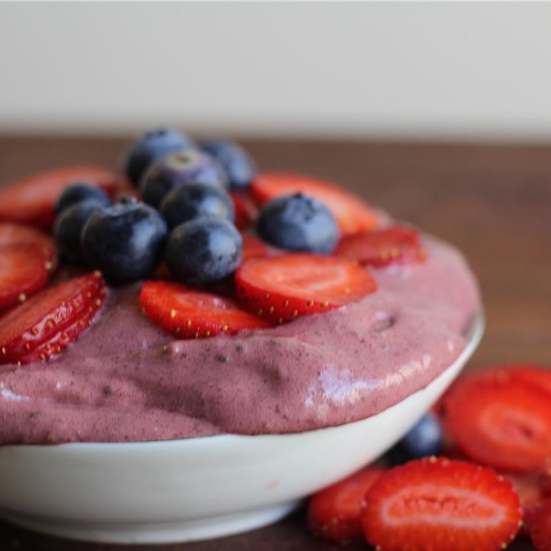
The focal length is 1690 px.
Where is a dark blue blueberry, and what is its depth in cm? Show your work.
Position in the image: (124, 241)
Edges: (83, 254), (167, 227)
Apparent size = √((167 − 83)² + (254 − 227)²) = 88 px
Real size ≈ 1.7 cm
Depth = focal length × real size ÷ apparent size = 1690 × 1.7 ÷ 88 = 32.6 cm
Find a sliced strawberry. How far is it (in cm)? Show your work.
Position in the image: (441, 511)
Edges: (362, 511), (520, 511)
Apparent size = 520 − 362 = 158 px
Real size ≈ 3.0 cm
Depth = focal length × real size ÷ apparent size = 1690 × 3.0 ÷ 158 = 32.1 cm
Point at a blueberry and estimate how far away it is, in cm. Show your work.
Position in the image: (179, 174)
Edges: (140, 185), (217, 163)
Apparent size = √((217 − 140)² + (185 − 163)²) = 80 px
Real size ≈ 1.7 cm
Depth = focal length × real size ÷ apparent size = 1690 × 1.7 ÷ 80 = 35.9 cm
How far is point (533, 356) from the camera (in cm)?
42.8
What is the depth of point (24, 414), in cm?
30.5
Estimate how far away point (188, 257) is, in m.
0.326
